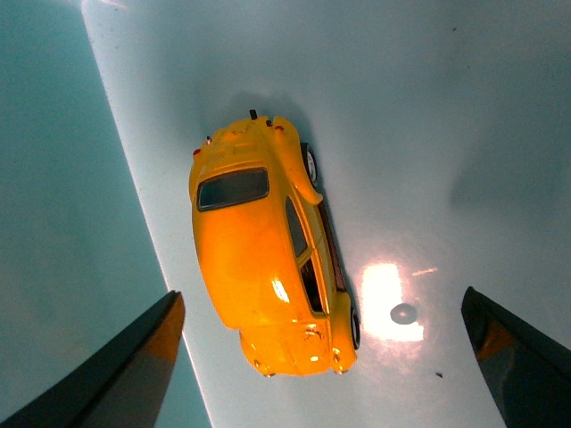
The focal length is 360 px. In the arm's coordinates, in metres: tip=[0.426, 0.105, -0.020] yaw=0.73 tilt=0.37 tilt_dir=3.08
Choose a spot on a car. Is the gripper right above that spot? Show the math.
Car: at (268, 259)
Where the gripper would land: (325, 270)
Offset right in the picture ≈ -0.015 m
Offset up in the picture ≈ 0.007 m
Picture right, in the arm's axes = (cos(yaw), sin(yaw)) = (cos(0.73), sin(0.73)) = (0.745, 0.667)
Picture up, in the arm's axes = (-sin(yaw), cos(yaw)) = (-0.667, 0.745)
Move = offset right × picture right + offset up × picture up = -0.015 × (0.745, 0.667) + 0.007 × (-0.667, 0.745) = (-0.016, -0.005) m
Goal = tip + move = (0.426, 0.105) + (-0.016, -0.005) = (0.410, 0.100) m
Length of the move = √((-0.016)² + (-0.005)²) = 0.017 m
Lined up (within 0.02 m)? 0.017 < 0.02, so yes
